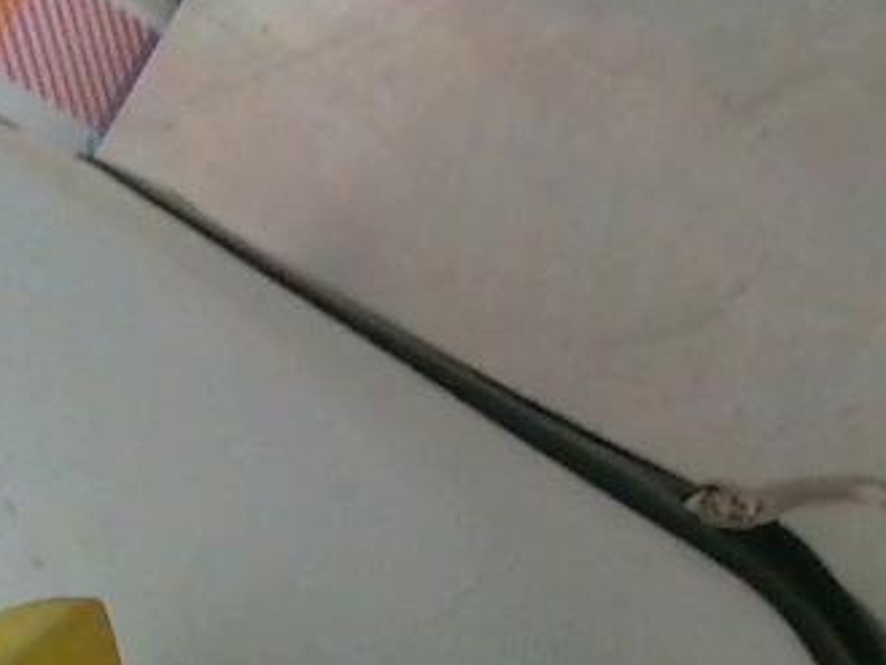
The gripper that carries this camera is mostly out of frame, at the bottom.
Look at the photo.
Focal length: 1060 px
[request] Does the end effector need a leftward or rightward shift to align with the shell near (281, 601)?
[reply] left
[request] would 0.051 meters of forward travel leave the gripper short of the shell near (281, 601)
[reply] no
